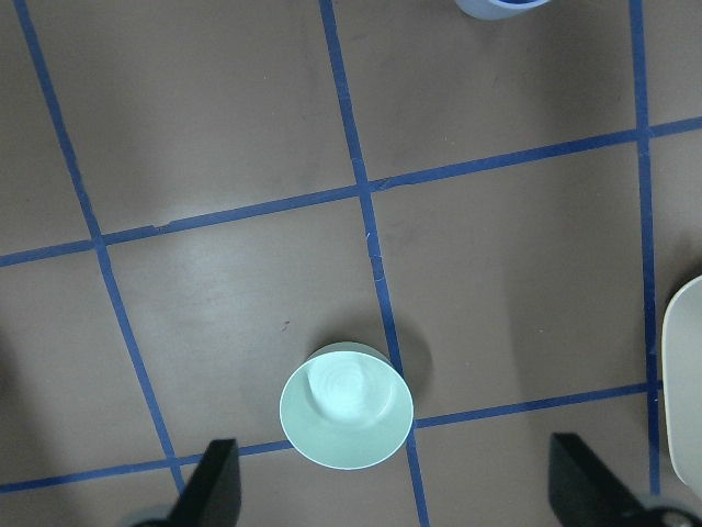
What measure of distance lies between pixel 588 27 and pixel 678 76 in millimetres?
85

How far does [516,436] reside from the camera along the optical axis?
50.5 cm

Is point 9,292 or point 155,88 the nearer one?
point 155,88

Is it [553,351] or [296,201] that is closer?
[296,201]

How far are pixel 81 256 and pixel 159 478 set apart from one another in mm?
244

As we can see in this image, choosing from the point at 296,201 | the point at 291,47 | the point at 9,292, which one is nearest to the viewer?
the point at 291,47

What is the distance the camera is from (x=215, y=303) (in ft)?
1.561

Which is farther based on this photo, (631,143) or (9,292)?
(9,292)

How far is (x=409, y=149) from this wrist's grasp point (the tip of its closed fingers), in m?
0.314

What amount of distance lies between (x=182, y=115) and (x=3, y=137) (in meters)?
0.160

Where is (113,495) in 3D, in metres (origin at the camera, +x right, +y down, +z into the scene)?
(-0.254, 0.246, 0.540)

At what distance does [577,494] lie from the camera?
12.7 cm

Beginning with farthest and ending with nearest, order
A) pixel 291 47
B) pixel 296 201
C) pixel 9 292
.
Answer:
pixel 9 292
pixel 296 201
pixel 291 47

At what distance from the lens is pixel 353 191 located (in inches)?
17.45

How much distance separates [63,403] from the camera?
1.675 ft

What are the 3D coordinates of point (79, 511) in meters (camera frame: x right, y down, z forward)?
(-0.295, 0.267, 0.547)

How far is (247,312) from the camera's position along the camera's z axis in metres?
0.477

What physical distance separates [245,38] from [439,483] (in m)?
0.457

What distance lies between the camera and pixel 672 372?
1.548ft

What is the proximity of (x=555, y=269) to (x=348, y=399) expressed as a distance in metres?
0.229

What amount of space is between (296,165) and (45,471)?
1.381ft

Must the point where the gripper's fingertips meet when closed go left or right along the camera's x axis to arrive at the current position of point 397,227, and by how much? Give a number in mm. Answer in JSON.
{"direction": "right", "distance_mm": 27}

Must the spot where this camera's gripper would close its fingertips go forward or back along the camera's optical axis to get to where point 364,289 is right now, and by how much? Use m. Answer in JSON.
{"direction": "forward", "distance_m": 0.307}

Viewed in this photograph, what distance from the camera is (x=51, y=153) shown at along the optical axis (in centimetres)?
44.1

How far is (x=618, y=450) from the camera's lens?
50.7cm

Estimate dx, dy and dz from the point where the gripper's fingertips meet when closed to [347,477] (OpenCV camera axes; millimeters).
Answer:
(-18, 162, 364)

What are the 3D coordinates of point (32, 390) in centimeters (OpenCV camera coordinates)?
(-32.1, 12.7, 50.8)
